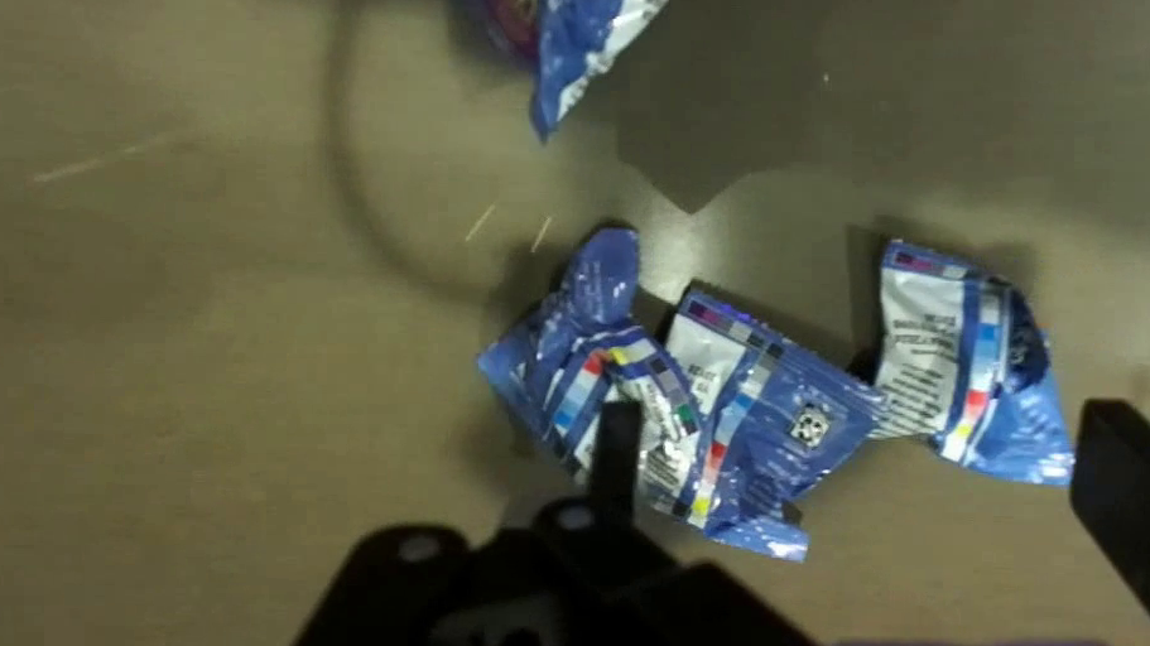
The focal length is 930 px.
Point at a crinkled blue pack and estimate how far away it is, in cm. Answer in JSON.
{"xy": [962, 376], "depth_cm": 26.8}
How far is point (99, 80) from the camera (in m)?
0.26
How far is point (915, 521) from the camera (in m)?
0.32
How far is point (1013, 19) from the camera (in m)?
0.25
